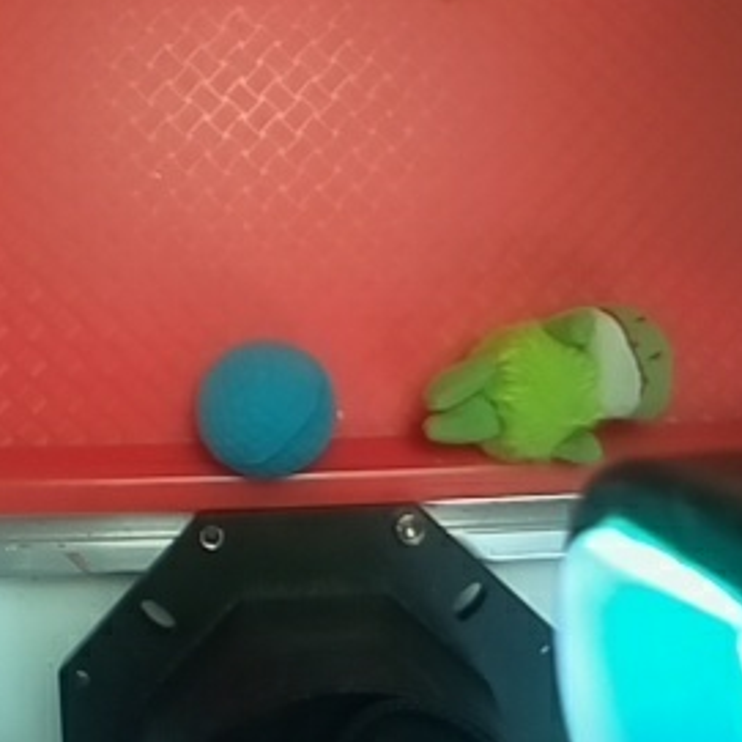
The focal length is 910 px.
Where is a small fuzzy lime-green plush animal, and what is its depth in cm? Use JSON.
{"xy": [535, 392], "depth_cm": 25.8}
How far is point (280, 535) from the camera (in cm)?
27.0
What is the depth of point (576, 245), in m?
0.29
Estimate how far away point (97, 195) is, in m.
0.29
